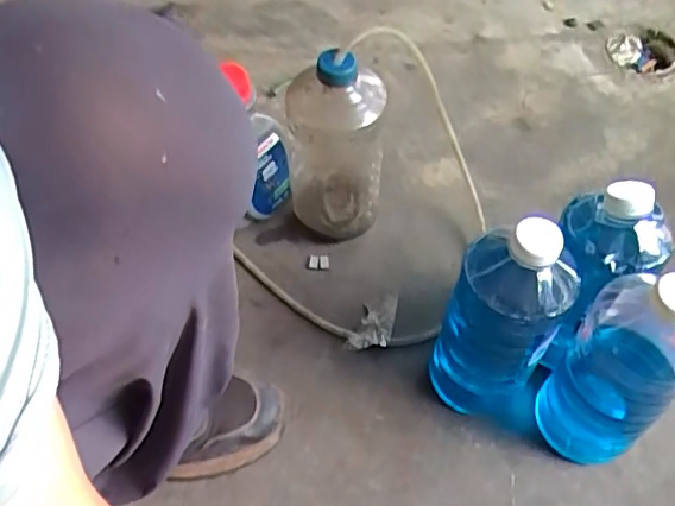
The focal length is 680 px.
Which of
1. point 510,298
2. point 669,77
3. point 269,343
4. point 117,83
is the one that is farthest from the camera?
point 669,77

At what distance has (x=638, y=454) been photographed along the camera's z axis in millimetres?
673

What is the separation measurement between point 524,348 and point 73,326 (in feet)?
1.291

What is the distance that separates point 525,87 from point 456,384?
0.429 m

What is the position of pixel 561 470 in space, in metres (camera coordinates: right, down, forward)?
(0.219, 0.213, 0.665)

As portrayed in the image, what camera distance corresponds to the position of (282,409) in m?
0.664

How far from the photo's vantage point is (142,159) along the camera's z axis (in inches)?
10.52

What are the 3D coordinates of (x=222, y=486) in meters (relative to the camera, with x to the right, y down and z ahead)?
(-0.111, 0.226, 0.657)

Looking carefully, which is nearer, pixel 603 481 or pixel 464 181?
pixel 603 481

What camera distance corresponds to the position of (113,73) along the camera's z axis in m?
0.264

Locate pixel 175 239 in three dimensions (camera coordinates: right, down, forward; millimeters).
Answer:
(-73, -6, 306)

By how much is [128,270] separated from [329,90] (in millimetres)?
374

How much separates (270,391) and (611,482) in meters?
0.342

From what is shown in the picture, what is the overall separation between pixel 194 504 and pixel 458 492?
252 millimetres

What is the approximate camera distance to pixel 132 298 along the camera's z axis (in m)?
0.314

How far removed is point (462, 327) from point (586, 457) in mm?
191

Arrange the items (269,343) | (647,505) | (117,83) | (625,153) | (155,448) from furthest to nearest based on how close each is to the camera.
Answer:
(625,153)
(269,343)
(647,505)
(155,448)
(117,83)

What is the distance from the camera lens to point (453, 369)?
26.05 inches

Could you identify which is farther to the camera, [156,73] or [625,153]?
[625,153]

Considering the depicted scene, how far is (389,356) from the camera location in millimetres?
730

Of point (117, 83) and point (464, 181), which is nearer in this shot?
point (117, 83)

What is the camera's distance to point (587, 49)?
89.1cm

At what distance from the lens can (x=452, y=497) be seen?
657mm
